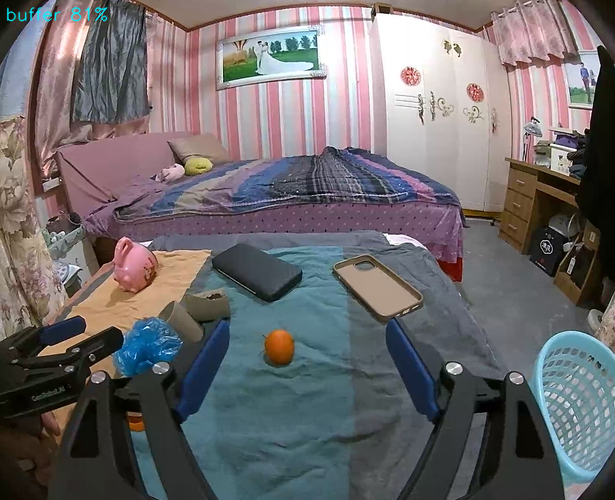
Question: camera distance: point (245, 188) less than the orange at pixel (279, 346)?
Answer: nope

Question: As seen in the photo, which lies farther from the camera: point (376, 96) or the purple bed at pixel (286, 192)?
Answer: Point (376, 96) sits farther back.

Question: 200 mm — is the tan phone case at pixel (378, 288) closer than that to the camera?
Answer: nope

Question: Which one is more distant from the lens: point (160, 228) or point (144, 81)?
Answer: Looks like point (144, 81).

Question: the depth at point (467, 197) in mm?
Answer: It's 2052 mm away.

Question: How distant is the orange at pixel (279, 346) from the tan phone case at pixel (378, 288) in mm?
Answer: Straight line: 165 mm.

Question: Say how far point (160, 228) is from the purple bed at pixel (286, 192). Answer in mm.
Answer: ~606 mm

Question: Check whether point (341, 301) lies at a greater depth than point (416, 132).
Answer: nope

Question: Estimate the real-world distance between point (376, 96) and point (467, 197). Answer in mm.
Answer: My estimate is 1491 mm.

